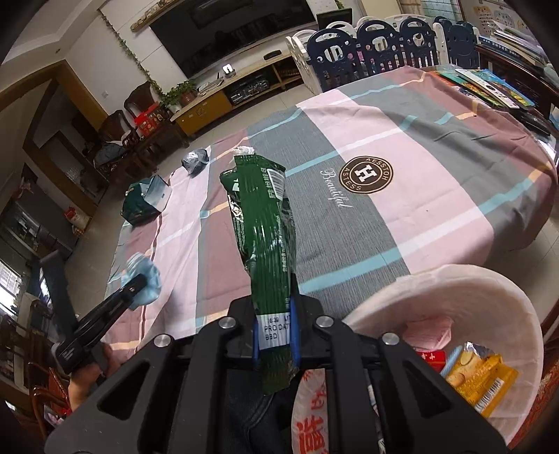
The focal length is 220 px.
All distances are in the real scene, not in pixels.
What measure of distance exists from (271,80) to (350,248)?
2.296 meters

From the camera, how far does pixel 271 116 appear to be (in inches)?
21.32

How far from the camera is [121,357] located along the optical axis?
0.280m

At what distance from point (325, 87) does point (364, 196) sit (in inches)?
55.29

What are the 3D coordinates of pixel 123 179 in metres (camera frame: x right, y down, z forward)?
(-2.207, -0.676, 2.459)

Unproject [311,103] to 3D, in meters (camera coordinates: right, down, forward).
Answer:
(0.094, -0.337, 0.513)

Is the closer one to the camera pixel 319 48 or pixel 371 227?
pixel 371 227

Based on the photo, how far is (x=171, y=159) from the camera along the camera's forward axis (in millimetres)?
2264

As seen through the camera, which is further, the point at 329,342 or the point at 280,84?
the point at 280,84

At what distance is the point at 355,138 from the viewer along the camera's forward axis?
1.136 feet

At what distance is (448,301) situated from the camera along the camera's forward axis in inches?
7.09

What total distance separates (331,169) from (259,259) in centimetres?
27.5

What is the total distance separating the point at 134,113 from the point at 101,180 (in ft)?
7.373

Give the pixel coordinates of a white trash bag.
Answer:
(517, 314)

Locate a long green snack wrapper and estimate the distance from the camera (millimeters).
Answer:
[262,231], 95 millimeters

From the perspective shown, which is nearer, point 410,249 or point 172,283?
point 410,249

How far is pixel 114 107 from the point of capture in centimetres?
196.4

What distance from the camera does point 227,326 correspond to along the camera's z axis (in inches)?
2.88

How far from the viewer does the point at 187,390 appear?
0.136 ft
